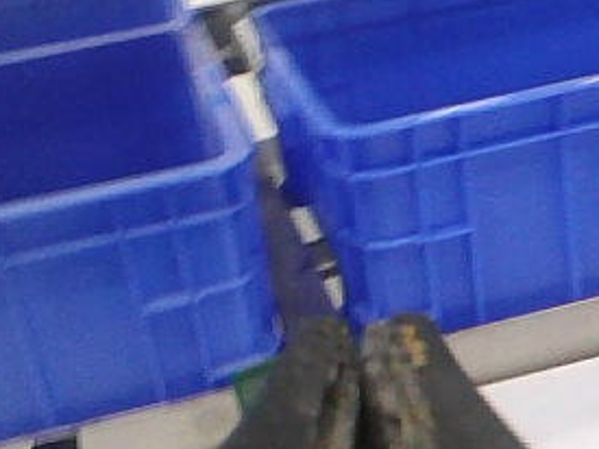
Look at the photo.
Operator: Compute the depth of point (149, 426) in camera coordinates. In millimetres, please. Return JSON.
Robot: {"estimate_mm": 647}
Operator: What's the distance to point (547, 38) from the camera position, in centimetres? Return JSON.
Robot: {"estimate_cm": 93.3}
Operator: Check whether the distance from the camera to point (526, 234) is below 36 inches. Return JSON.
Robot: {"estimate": true}
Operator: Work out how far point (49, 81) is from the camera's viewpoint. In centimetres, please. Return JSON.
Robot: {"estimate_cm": 87.1}
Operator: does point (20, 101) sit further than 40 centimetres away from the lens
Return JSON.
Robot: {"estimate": true}
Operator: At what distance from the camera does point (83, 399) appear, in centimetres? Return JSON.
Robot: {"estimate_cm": 64.5}
